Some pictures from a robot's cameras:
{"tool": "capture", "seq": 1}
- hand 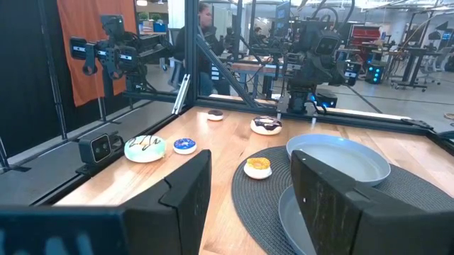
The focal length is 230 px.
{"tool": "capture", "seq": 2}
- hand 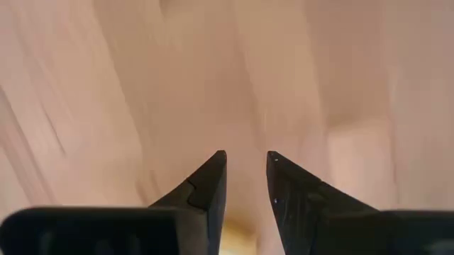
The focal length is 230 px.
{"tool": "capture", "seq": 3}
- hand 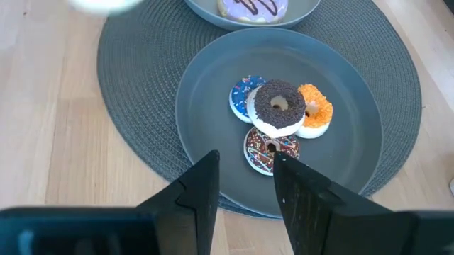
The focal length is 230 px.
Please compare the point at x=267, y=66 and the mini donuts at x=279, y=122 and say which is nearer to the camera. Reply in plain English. The mini donuts at x=279, y=122.
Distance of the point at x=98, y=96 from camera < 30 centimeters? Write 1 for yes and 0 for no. 1
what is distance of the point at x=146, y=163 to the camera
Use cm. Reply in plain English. Around 20.3 centimeters.
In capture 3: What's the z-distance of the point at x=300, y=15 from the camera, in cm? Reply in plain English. The camera is 28.9 centimeters from the point at x=300, y=15.
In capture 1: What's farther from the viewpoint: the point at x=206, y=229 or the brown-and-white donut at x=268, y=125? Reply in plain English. The brown-and-white donut at x=268, y=125 lies farther out.
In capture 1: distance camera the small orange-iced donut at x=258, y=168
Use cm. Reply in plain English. About 41.1 centimeters.
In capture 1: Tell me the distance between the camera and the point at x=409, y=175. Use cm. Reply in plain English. The point at x=409, y=175 sits about 44.6 centimeters away.
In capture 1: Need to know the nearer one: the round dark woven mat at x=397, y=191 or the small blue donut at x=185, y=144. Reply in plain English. That's the round dark woven mat.
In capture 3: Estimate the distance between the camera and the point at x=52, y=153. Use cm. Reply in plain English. 19.8 centimeters from the camera.
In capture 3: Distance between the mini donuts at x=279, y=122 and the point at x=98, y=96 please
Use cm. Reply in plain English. Just about 17.5 centimeters.
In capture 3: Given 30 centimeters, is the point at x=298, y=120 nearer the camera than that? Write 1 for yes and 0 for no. 1
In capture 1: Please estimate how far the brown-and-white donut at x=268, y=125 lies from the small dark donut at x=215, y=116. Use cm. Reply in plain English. Estimated: 16.6 centimeters.
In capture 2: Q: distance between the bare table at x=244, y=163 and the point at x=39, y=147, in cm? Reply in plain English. About 17.1 centimeters, straight-line.
